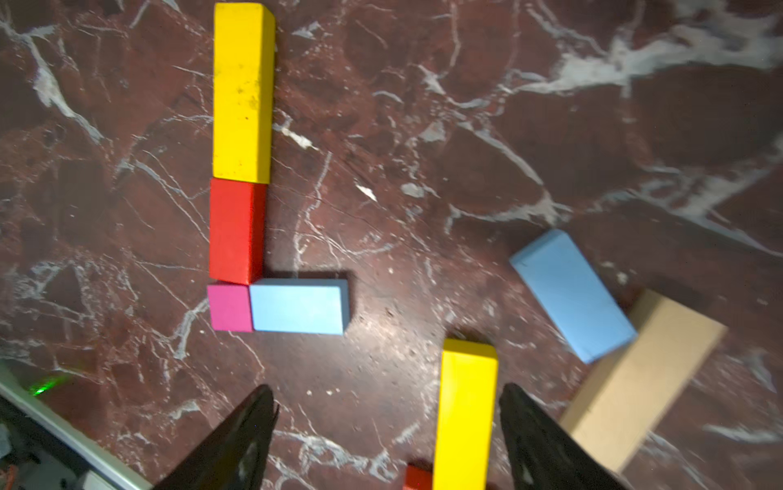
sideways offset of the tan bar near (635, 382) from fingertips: 127 millimetres right
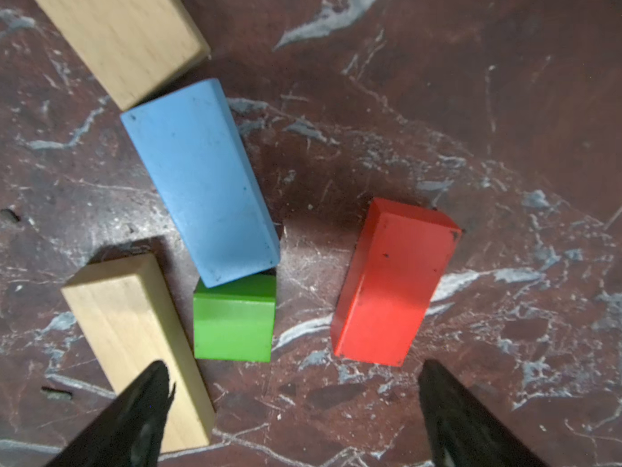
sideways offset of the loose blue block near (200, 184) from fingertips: 30 millimetres left
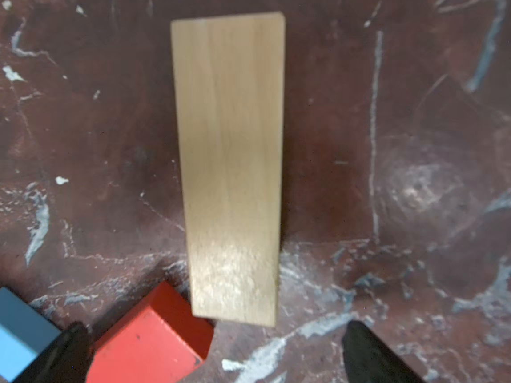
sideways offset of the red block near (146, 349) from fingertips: 27 millimetres left
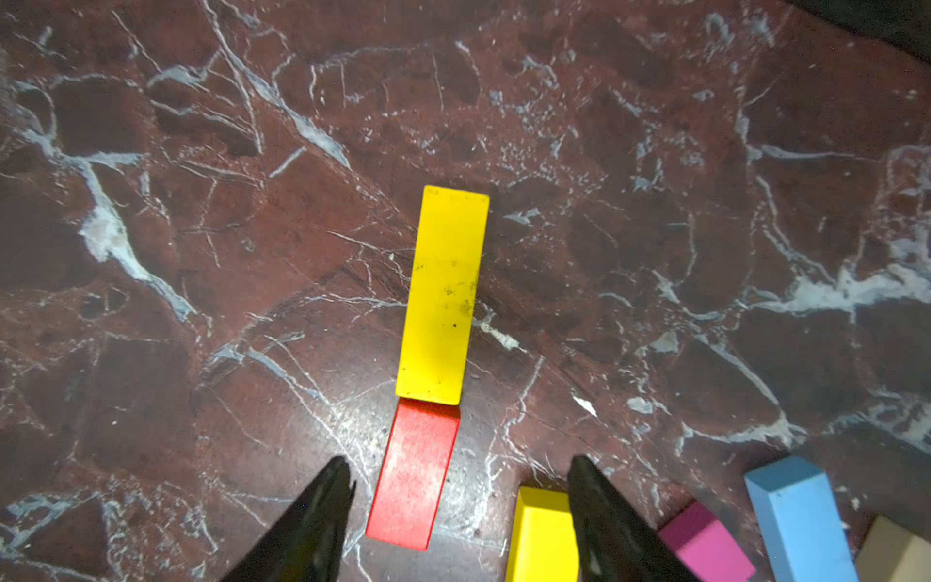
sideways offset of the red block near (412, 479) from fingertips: 22 millimetres left
